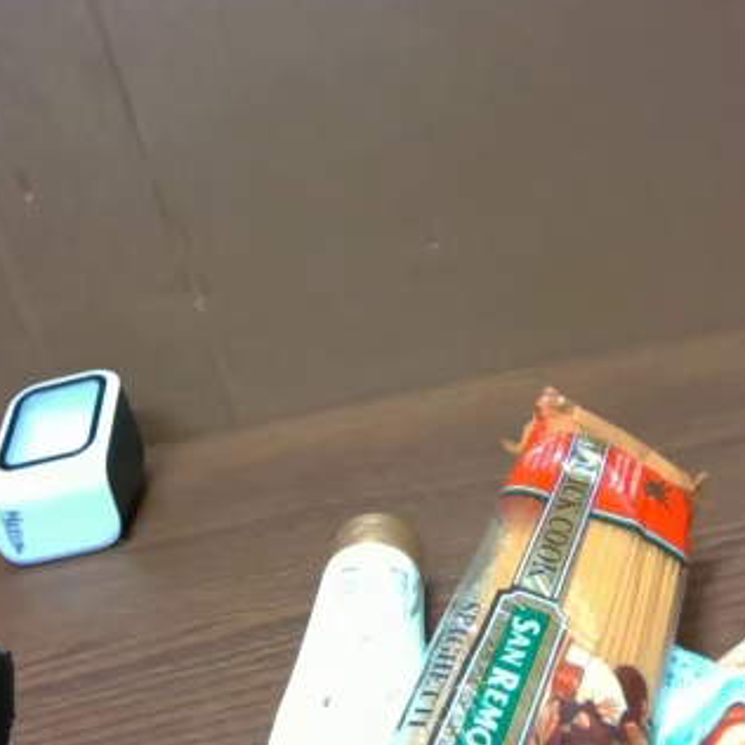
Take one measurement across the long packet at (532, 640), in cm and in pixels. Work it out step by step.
Actual span ≈ 7.7 cm
Edges: (448, 607), (658, 691)
Span in pixels = sqrt((658 - 448)^2 + (691 - 607)^2) = 226 px
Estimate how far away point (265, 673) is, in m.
0.376
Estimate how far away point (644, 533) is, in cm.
30.8
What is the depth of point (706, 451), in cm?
45.6
